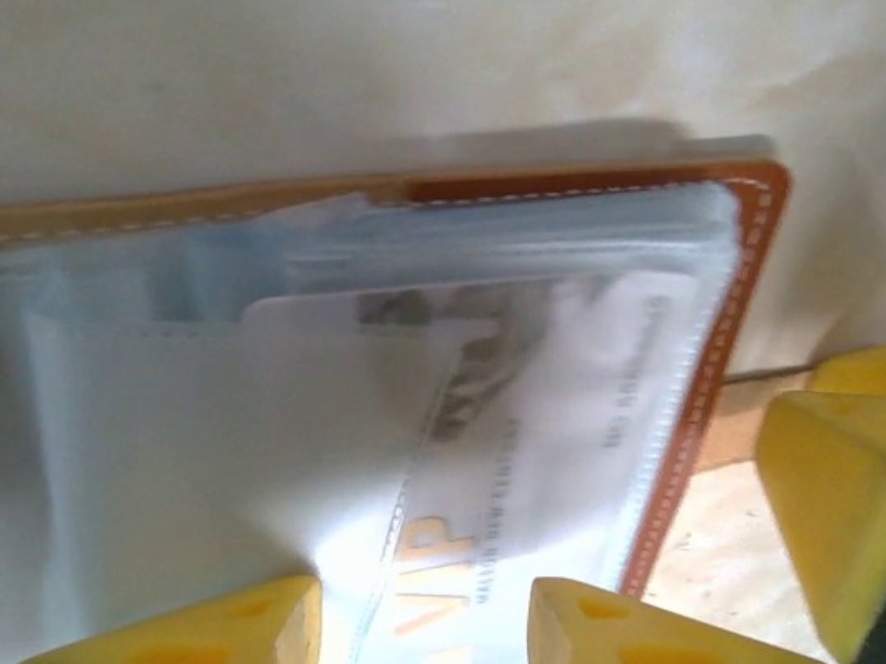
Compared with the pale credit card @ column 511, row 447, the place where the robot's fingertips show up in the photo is lower.
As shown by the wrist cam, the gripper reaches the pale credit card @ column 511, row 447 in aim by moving up.
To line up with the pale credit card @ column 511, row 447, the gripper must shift right.
